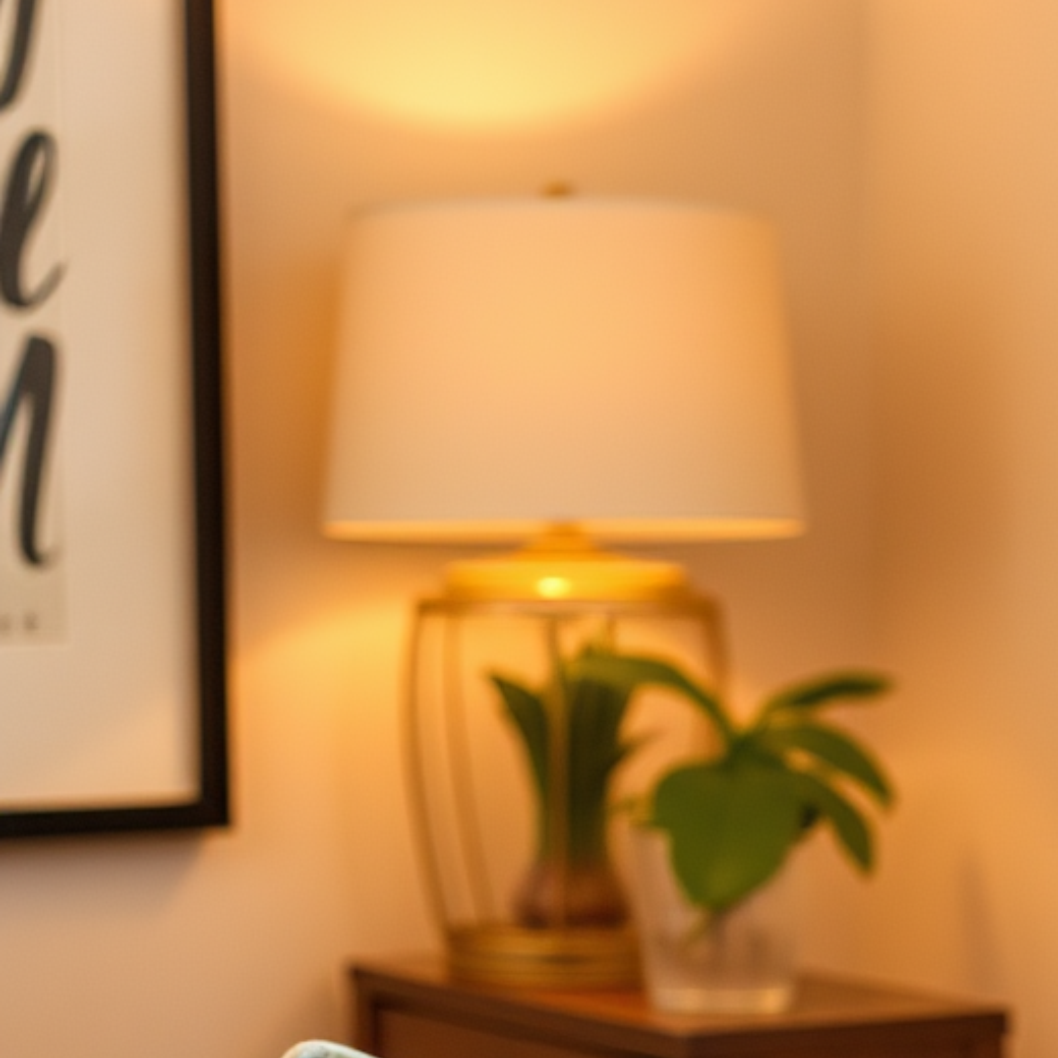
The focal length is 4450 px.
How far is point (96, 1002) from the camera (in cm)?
283.5
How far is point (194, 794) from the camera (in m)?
2.858
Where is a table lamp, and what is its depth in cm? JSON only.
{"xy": [560, 507], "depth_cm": 273.5}
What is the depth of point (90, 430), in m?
2.775
